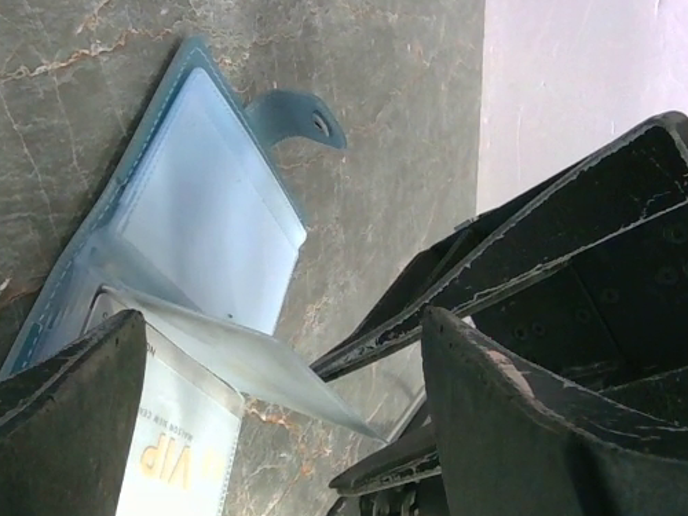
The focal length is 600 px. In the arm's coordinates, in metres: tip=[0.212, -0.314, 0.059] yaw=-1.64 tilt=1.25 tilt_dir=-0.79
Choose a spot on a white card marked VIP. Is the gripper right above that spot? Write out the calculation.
White card marked VIP: pixel (172, 468)
Where the gripper would land: (213, 317)
Gap right in the picture ≈ 0.003 m
Gap up in the picture ≈ -0.048 m
Picture right, in the arm's axes = (cos(yaw), sin(yaw)) = (cos(-1.64), sin(-1.64)) = (-0.069, -0.998)
Picture up, in the arm's axes = (-sin(yaw), cos(yaw)) = (0.998, -0.069)
Move = gap right × picture right + gap up × picture up = 0.003 × (-0.069, -0.998) + (-0.048) × (0.998, -0.069) = (-0.048, 0.000) m
Goal = tip + move = (0.212, -0.314) + (-0.048, 0.000) = (0.164, -0.314) m
Distance to move = √((-0.048)² + 0.000²) = 0.048 m
Lined up (within 0.02 m)? 0.048 ≥ 0.02, so no
